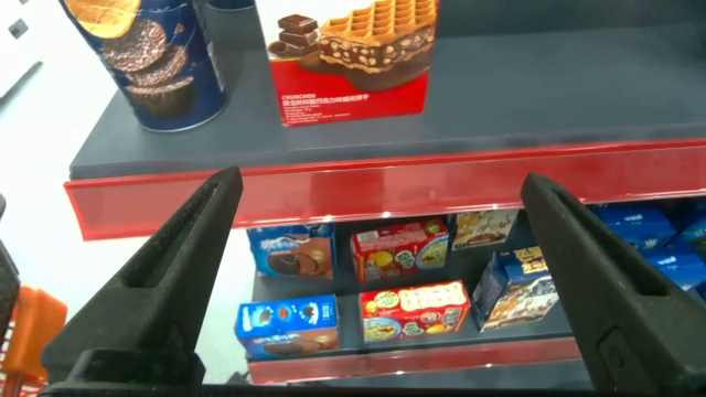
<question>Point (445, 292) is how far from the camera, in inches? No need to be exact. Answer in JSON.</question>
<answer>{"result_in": 20}</answer>
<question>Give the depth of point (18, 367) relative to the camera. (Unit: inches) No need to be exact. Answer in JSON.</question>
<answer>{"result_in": 11}</answer>
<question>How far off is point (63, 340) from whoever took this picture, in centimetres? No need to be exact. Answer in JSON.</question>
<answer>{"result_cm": 7}</answer>
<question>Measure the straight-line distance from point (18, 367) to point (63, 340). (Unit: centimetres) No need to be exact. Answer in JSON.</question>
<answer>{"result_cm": 33}</answer>
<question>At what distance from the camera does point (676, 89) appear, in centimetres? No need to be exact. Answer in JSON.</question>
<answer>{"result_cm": 25}</answer>
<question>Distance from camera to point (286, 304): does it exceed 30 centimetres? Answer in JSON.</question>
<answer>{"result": true}</answer>
